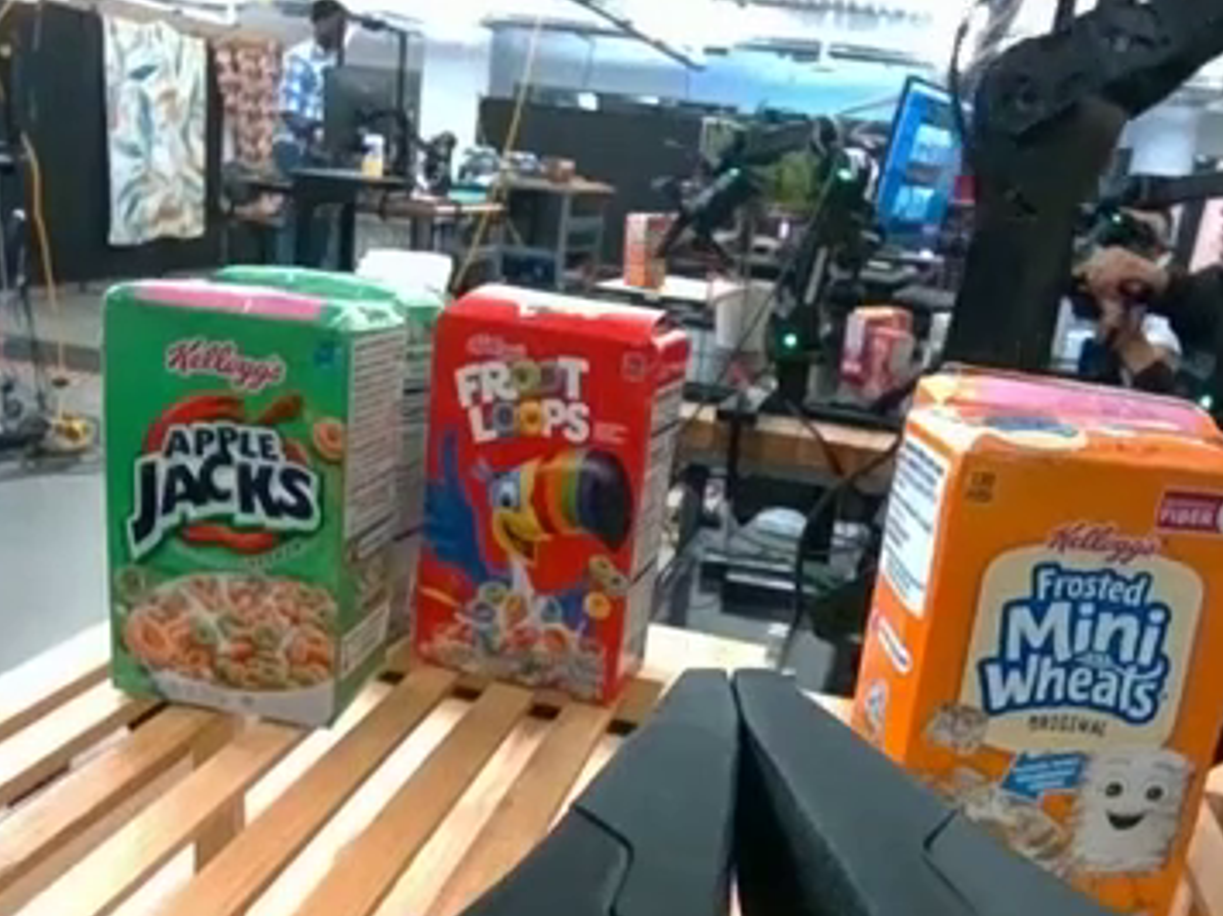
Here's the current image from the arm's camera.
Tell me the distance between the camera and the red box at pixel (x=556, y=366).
34.5 cm
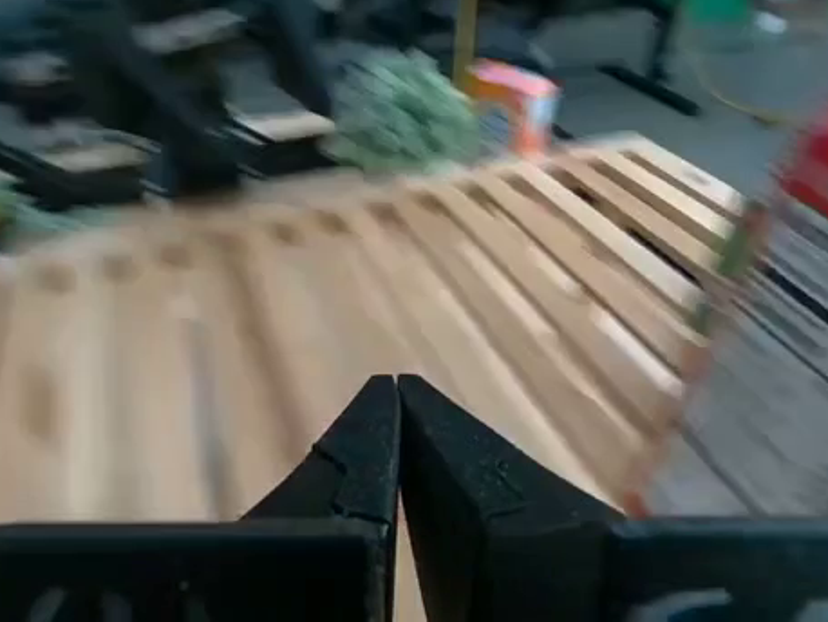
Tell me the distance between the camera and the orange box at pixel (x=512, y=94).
57.3 cm
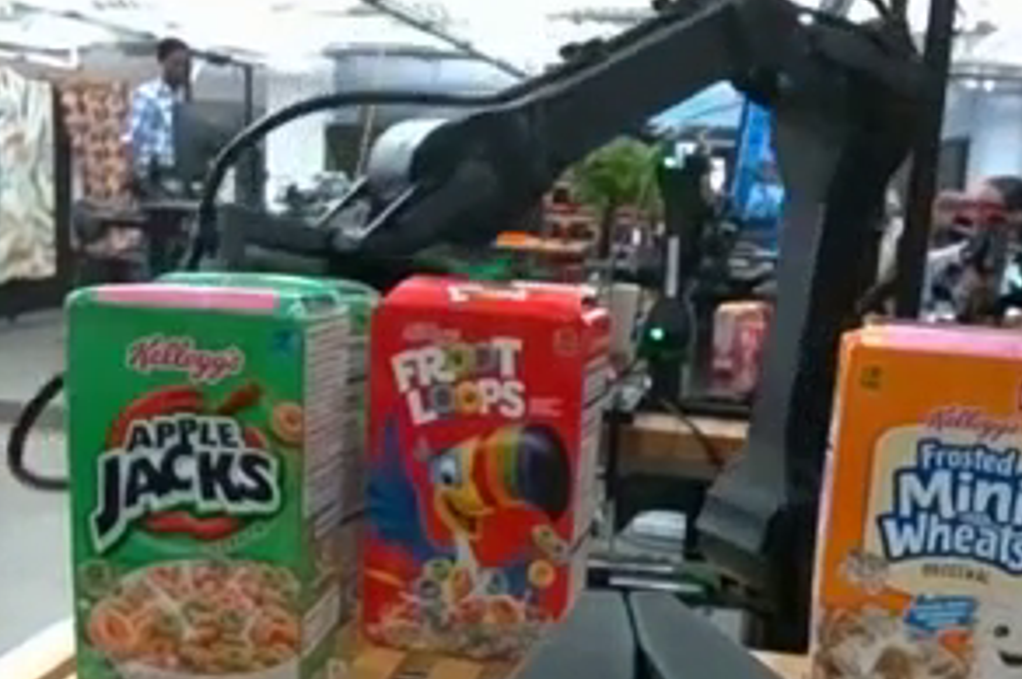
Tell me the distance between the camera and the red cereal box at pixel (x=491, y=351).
37.0 cm
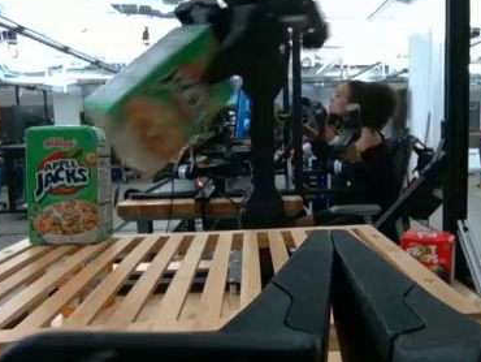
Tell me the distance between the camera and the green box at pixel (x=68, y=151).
37.9 cm
